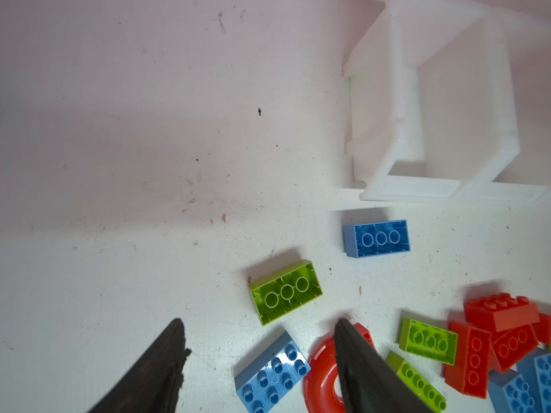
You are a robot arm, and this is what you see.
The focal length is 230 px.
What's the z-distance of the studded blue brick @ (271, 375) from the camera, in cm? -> 20.8
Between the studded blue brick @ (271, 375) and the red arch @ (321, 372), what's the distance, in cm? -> 5.3
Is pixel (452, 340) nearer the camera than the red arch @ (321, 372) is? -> no
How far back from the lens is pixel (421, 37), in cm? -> 26.3
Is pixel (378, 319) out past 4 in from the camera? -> yes
